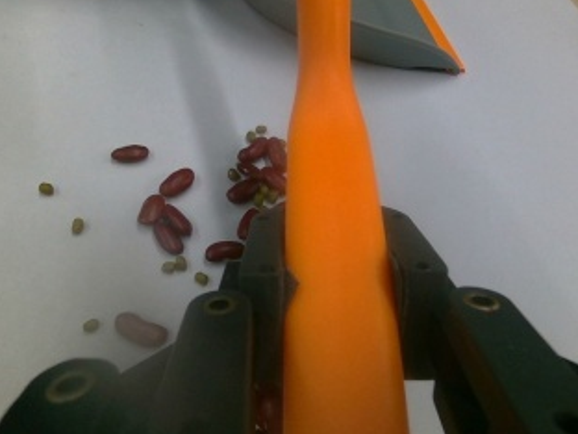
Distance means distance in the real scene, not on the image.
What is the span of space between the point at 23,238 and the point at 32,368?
0.046m

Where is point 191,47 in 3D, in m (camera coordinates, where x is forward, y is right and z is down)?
(0.211, -0.051, -0.089)

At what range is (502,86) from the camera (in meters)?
0.245

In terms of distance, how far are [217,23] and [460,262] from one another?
179mm

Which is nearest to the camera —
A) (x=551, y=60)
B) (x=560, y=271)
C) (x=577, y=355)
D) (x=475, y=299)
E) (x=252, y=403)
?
(x=252, y=403)

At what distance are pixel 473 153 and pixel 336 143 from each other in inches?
5.98

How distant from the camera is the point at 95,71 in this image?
0.189 meters

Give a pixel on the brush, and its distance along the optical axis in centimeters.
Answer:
(336, 225), 8.1 centimeters

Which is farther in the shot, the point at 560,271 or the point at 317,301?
the point at 560,271

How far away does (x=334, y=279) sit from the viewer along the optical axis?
0.078 metres

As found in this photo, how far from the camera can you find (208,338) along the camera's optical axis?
63mm

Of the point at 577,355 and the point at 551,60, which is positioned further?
the point at 551,60

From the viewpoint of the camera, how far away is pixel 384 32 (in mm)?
208

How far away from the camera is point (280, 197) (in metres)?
0.171

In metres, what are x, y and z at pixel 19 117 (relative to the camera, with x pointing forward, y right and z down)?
(0.168, -0.113, -0.042)

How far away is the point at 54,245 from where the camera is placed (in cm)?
14.3

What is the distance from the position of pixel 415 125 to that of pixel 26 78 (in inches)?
7.40

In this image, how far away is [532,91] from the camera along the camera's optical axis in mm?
248
